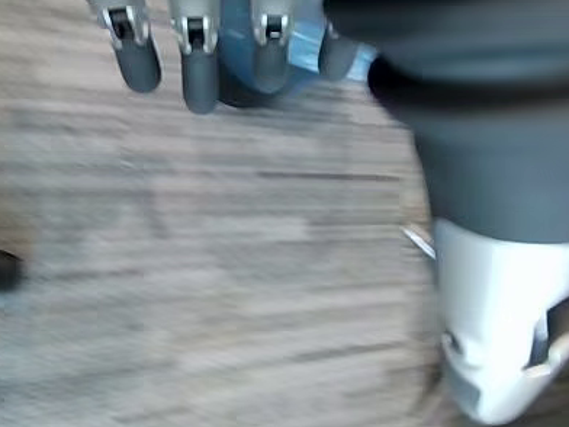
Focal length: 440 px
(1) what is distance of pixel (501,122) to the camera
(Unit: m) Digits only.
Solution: 0.100
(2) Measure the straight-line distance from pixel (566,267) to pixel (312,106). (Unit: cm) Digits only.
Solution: 57.4
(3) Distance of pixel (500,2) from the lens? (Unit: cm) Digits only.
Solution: 7.0
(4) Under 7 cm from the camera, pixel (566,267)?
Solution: no
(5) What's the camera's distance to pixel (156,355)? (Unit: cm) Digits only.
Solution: 58.2
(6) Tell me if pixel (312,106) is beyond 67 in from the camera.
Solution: no
